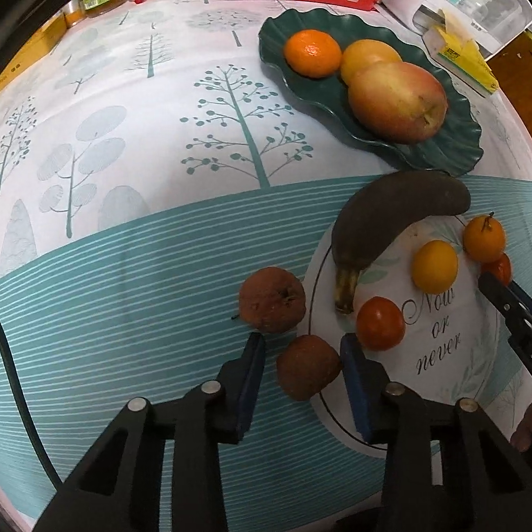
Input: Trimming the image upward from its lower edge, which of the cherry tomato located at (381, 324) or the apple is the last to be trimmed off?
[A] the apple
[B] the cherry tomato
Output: [A]
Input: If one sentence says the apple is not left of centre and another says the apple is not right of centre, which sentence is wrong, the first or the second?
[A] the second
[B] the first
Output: [A]
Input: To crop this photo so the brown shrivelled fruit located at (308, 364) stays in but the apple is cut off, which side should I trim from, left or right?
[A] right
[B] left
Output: [A]
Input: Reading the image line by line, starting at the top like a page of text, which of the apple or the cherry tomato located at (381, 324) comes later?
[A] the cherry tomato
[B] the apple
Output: [A]
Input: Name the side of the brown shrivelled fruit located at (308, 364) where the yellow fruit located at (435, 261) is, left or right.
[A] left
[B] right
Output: [B]
